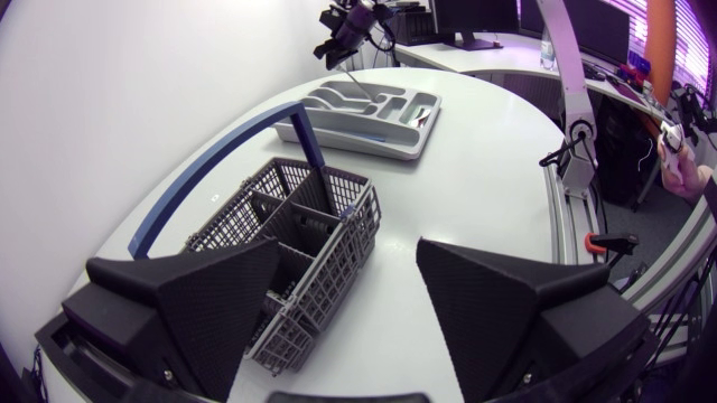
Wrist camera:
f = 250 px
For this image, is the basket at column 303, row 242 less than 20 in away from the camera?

yes

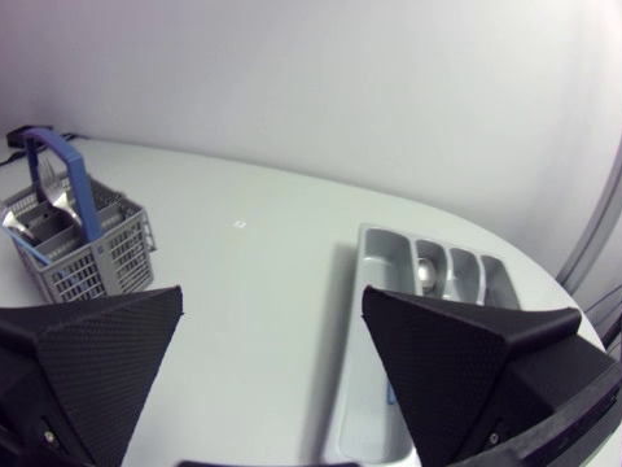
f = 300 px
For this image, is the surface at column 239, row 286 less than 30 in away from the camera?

yes

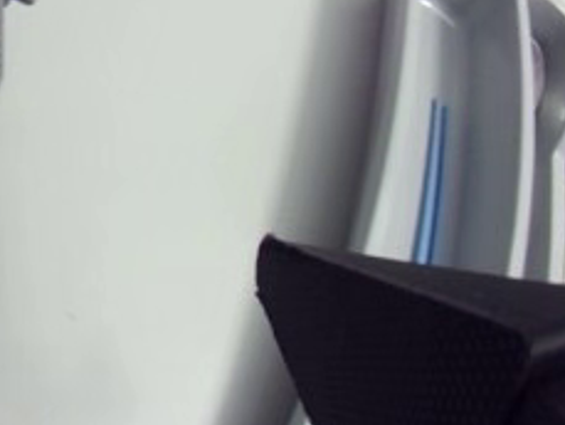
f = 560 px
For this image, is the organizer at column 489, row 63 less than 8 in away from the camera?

no

